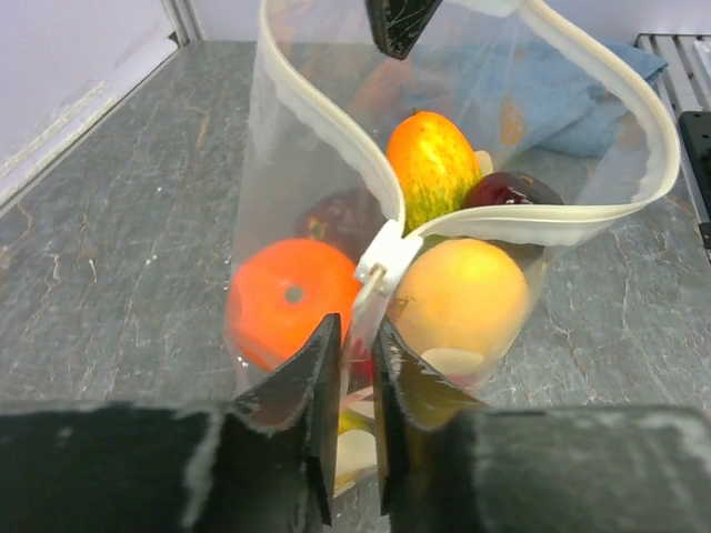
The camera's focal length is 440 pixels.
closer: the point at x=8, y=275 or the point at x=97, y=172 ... point at x=8, y=275
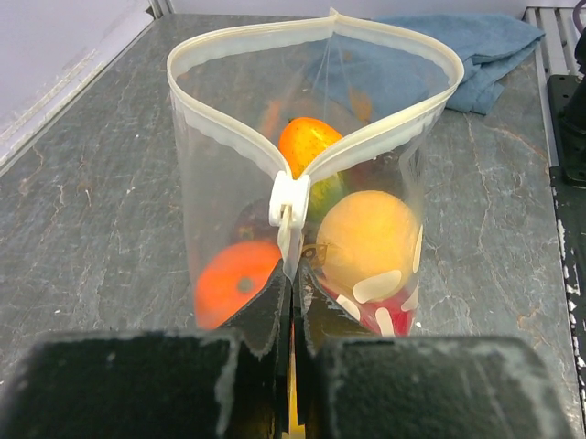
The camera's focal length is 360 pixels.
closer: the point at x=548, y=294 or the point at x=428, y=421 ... point at x=428, y=421
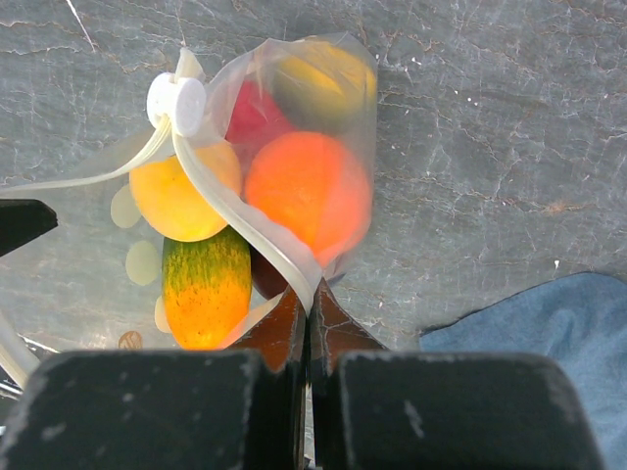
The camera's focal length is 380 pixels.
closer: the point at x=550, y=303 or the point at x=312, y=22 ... point at x=312, y=22
